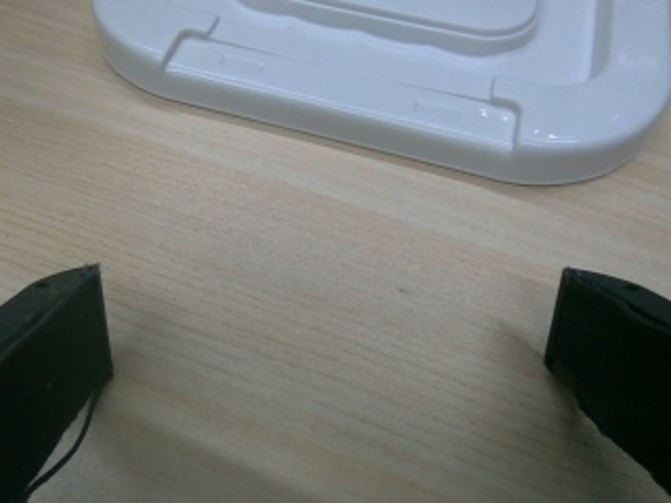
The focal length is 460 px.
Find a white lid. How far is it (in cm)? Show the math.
Pixel: (508, 89)
Opposite edges: (156, 92), (669, 92)
Span in pixels = 669 - 156 = 513 px
True span ≈ 13.6 cm
Depth = focal length * true span / span in pixels = 460 * 13.6 / 513 = 12.2 cm
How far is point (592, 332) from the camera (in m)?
0.072
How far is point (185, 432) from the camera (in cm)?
9.0
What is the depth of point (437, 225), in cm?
11.2
